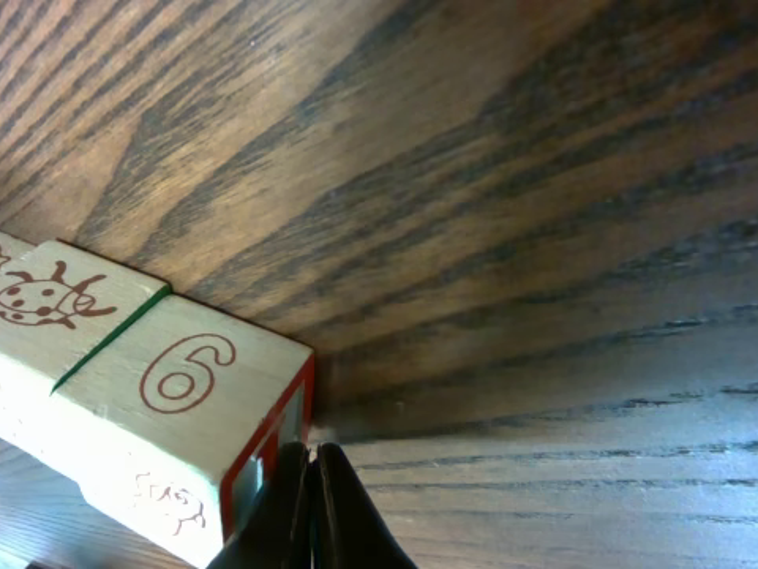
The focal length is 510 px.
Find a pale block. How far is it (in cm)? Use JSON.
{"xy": [190, 395], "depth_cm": 7.8}
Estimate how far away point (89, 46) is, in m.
0.072
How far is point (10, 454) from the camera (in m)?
0.231
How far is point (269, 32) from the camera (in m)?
0.059
